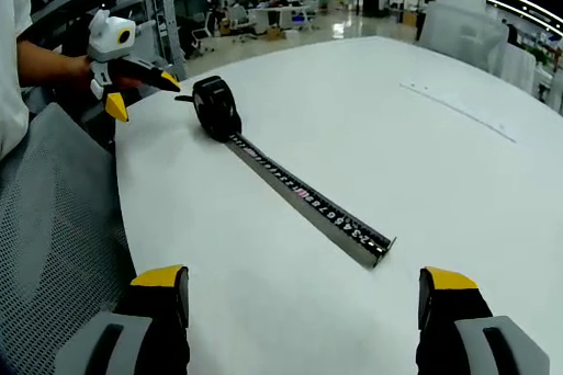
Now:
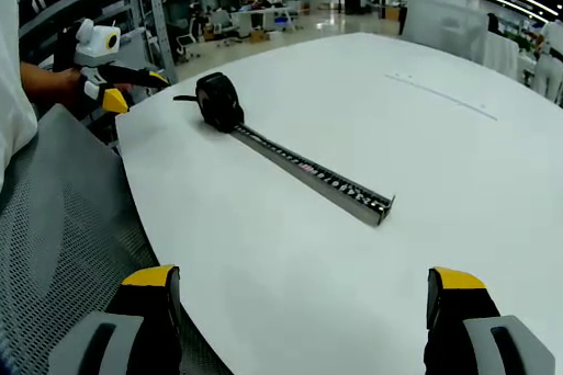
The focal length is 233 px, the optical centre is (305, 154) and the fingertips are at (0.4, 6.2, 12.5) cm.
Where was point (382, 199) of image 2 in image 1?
[381, 239]
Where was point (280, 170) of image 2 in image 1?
[272, 191]
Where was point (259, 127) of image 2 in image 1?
[255, 138]
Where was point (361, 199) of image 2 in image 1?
[358, 236]
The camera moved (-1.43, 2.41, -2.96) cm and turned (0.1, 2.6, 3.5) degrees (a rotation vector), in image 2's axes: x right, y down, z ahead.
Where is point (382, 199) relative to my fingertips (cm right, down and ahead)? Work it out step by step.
Match in image 1: (381, 239)
Lens distortion: too large to triangulate
Depth by eye ≈ 21.6 cm
Right of the camera ≈ 7.5 cm
Down from the camera ≈ 4.4 cm
Offset = (right, down, depth) - fingertips = (7.5, 4.4, 21.6) - (0.4, 6.2, 12.5) = (7.1, -1.8, 9.1) cm
Between the fingers? no
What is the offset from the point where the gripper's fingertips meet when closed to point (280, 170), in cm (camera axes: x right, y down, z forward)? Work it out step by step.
Match in image 1: (272, 191)
Lens distortion: small
With the camera's turn undone = (272, 191) rotated by (-0.1, -2.6, -3.5) degrees = (263, 194)
Shift in y = 194 - 170 = 24 px
Pixels from centre = 194 - 154 = 40 px
Depth = (focal length · move down - pixels from centre · move ahead) / shift = (233 · 2.41 - 40 · (-2.96)) / 24 = (561.53 - (-118.4)) / 24 = 679.93 / 24 = 28.3 cm
Right of the camera = (x - centre x) · depth / focal length = (280 - 305) · 28.3 / 233 = -3.0 cm
Down from the camera = (y - centre y) · depth / focal length = (170 - 154) · 28.3 / 233 = 1.9 cm
Offset = (right, down, depth) - fingertips = (-3.0, 1.9, 28.3) - (0.4, 6.2, 12.5) = (-3.4, -4.3, 15.8) cm
Between the fingers? no
